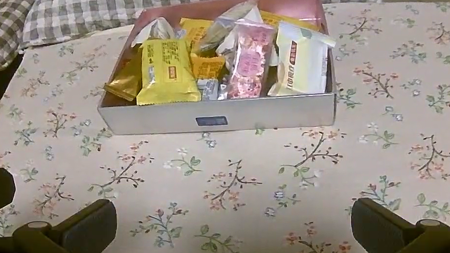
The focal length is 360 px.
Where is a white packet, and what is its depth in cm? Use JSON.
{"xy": [303, 50], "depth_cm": 35.9}
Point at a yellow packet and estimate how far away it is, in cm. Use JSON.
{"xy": [167, 77], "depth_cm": 36.0}
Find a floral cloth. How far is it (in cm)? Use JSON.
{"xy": [444, 127], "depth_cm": 33.5}
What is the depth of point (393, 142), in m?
0.34
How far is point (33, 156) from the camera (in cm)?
39.9
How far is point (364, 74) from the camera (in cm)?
40.3
